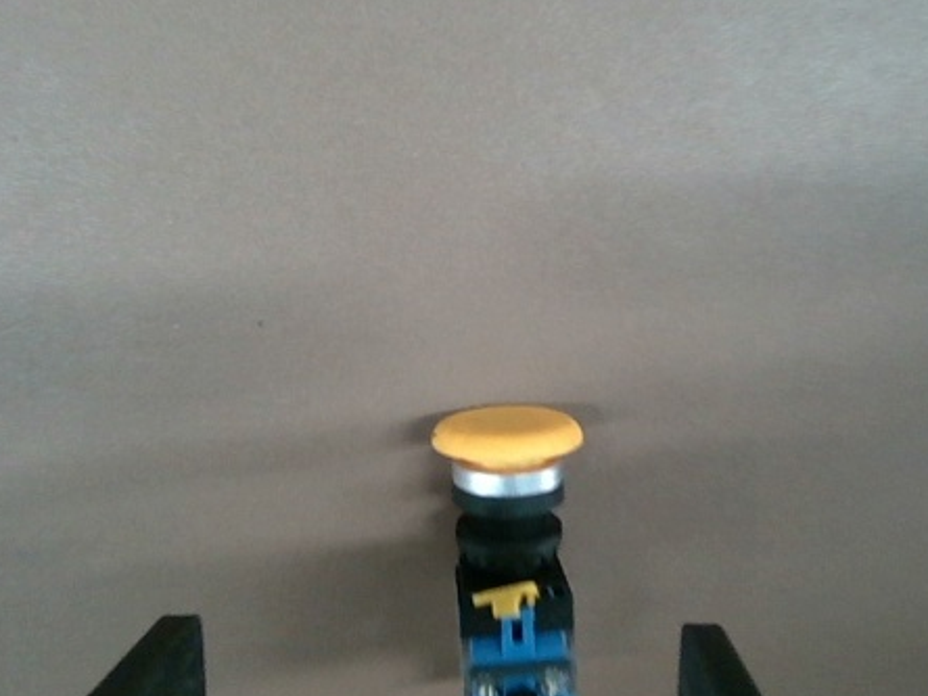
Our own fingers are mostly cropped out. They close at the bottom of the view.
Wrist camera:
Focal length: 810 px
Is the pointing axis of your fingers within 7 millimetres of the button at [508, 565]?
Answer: No
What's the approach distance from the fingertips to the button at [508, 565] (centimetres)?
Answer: Approximately 3 centimetres
